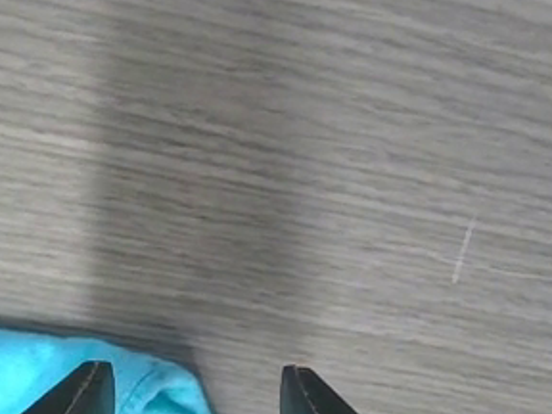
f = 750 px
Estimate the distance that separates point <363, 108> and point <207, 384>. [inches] 2.9 in
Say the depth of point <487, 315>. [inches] 7.2 in
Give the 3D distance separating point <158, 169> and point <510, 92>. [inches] 3.1 in
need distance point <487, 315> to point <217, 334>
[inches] 2.6 in
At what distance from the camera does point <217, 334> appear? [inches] 6.9 in
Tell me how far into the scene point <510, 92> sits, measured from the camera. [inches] 6.8 in
